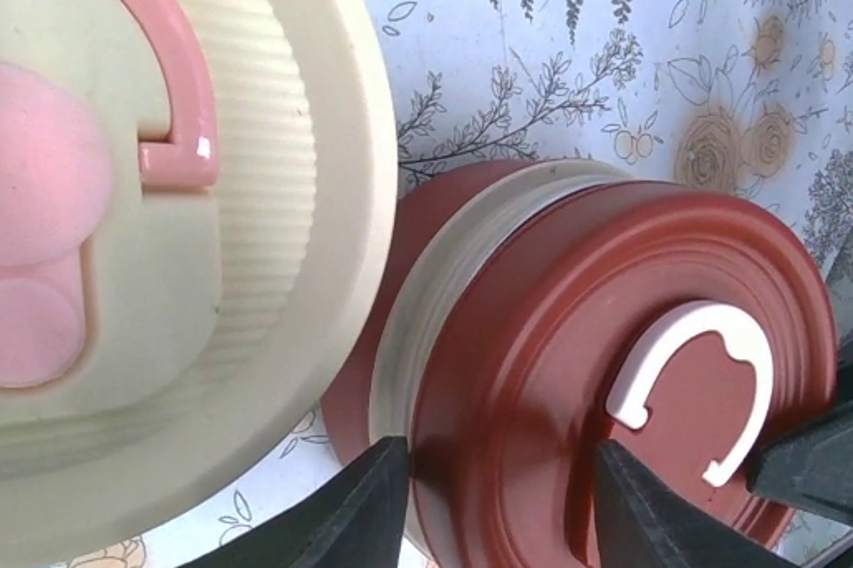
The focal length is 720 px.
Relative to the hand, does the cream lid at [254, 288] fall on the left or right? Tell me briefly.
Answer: Going by the photo, left.
